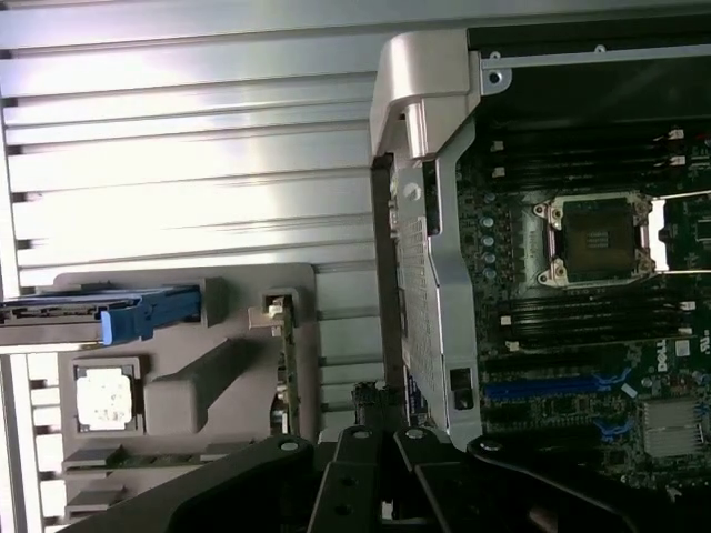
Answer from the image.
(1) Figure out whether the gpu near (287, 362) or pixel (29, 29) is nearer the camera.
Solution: gpu near (287, 362)
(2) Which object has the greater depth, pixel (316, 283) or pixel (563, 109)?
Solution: pixel (316, 283)
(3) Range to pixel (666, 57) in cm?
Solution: 20
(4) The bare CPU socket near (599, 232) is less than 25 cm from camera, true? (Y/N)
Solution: N
